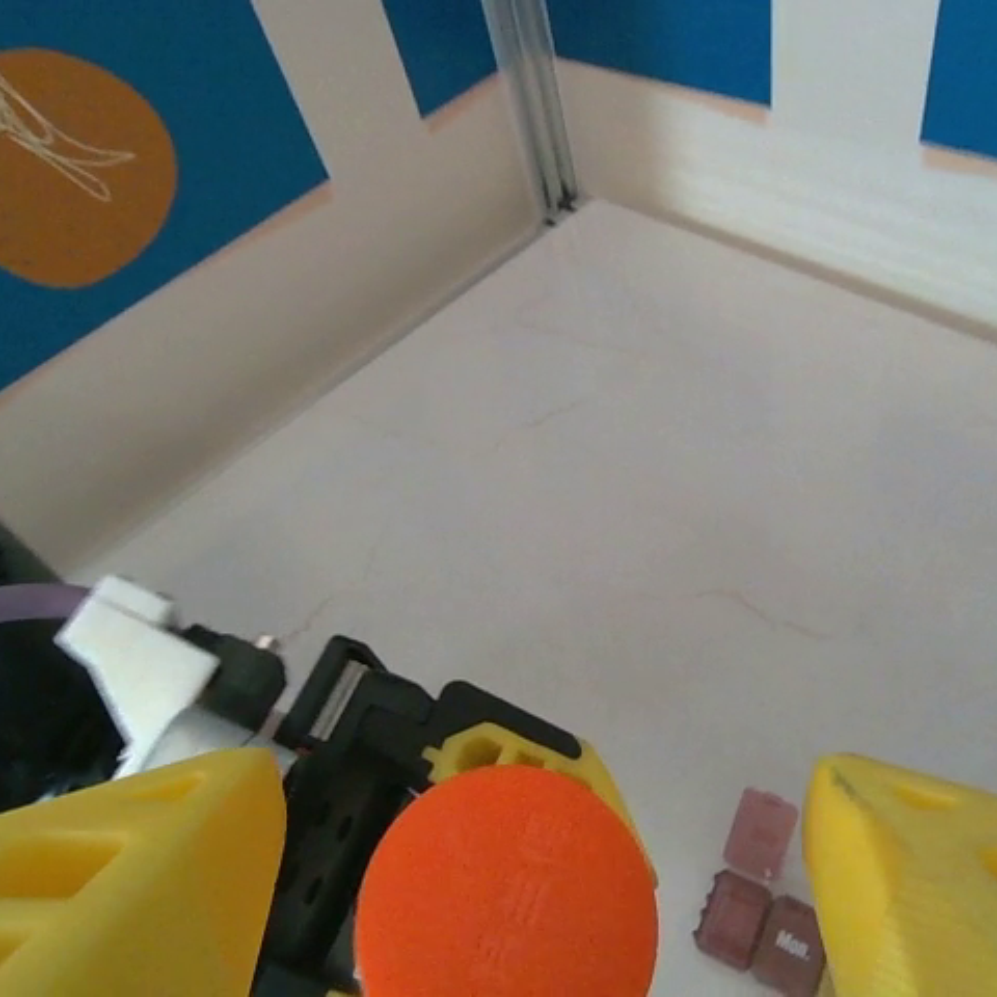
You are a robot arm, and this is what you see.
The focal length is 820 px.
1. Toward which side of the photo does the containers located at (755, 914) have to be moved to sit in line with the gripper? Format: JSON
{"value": "left"}
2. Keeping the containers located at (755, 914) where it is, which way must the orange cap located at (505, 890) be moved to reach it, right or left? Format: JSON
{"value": "right"}
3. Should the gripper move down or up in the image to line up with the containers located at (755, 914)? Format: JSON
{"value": "down"}
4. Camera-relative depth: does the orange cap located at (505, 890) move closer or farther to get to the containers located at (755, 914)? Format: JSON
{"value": "farther"}
